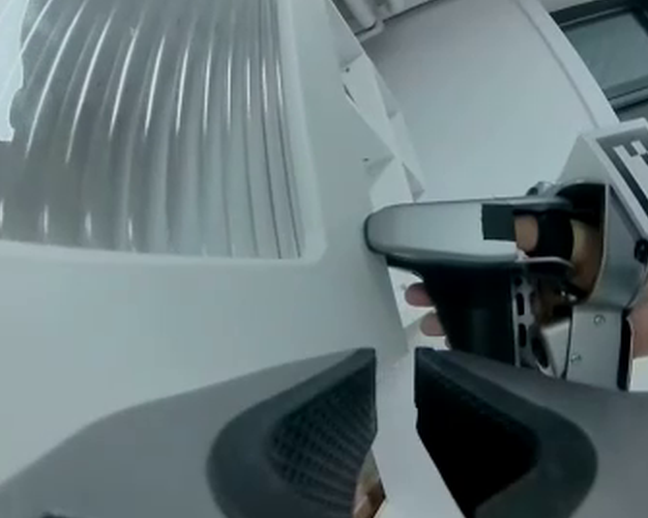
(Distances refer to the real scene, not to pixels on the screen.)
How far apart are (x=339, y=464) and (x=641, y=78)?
2.05 meters

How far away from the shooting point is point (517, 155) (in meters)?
0.92

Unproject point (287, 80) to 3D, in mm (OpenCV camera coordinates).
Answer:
(-25, -100, 149)

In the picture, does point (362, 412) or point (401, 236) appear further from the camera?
point (401, 236)

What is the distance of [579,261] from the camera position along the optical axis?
10.9 cm

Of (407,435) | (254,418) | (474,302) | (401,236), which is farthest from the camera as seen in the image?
(407,435)

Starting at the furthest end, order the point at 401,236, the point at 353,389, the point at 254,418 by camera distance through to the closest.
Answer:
the point at 401,236
the point at 353,389
the point at 254,418

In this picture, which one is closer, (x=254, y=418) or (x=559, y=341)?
(x=254, y=418)

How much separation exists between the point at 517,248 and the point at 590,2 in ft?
7.01

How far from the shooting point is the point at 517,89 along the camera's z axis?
905 millimetres

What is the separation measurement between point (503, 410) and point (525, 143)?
1210 millimetres

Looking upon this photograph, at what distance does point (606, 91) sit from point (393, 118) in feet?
4.17

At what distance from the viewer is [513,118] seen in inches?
36.22

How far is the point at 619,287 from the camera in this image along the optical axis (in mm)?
90

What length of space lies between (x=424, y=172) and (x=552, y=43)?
866 millimetres

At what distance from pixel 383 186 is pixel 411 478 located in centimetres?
63.3

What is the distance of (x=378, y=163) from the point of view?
0.58 metres

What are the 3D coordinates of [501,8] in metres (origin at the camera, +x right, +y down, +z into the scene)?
(0.817, -1.210, 0.914)

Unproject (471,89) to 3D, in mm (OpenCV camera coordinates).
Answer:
(617, -728, 1011)

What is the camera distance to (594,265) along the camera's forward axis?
0.10 m

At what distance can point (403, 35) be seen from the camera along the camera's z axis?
1185 mm

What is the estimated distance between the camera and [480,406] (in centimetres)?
7.1

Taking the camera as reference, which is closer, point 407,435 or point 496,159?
point 407,435
